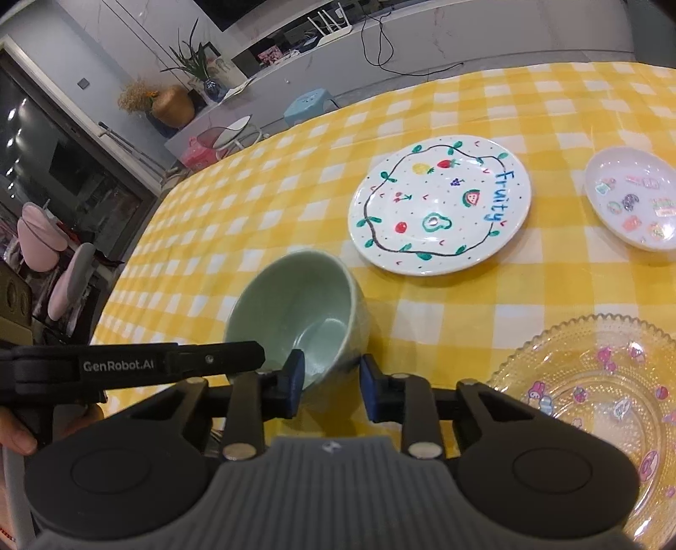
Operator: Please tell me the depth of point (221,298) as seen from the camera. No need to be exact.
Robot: Approx. 316 mm
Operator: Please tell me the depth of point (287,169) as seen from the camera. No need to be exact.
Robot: Approx. 388 mm
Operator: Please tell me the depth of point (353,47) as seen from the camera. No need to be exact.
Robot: Approx. 1198 mm
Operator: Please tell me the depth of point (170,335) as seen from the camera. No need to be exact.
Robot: Approx. 338 mm
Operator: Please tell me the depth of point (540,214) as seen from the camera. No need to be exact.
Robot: Approx. 180 mm
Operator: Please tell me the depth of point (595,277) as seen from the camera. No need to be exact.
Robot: Approx. 140 mm
